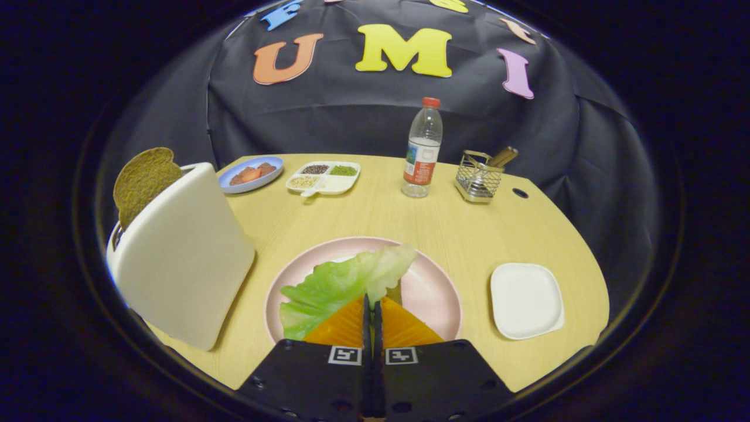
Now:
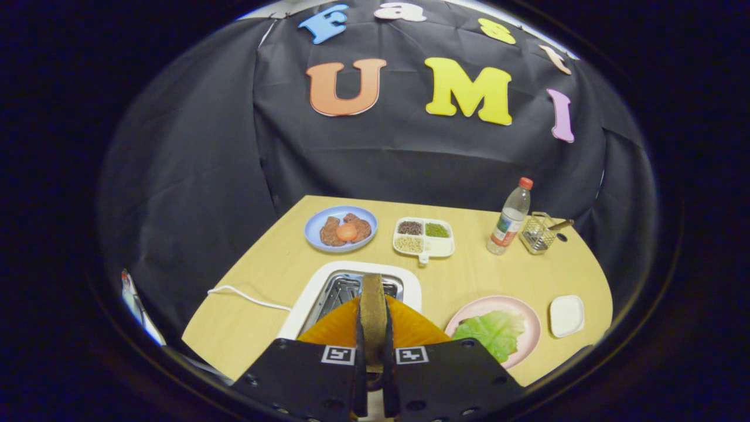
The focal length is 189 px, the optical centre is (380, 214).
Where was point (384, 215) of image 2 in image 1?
[297, 162]
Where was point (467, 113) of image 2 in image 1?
[399, 68]
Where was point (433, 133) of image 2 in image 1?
[363, 88]
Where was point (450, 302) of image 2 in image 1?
[321, 240]
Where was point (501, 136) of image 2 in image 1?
[440, 87]
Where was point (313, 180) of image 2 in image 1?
[252, 143]
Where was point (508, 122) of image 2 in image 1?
[448, 74]
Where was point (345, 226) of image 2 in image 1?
[253, 171]
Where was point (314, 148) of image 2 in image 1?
[252, 114]
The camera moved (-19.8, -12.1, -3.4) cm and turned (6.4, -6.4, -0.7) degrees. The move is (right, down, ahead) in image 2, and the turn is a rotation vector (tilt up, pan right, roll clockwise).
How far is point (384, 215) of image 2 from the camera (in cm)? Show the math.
Same point in image 1: (297, 162)
Lens distortion: too large to triangulate
Depth ≈ 59.2 cm
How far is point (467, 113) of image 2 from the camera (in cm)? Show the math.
Same point in image 1: (399, 68)
Lens distortion: too large to triangulate
Depth ≈ 56.5 cm
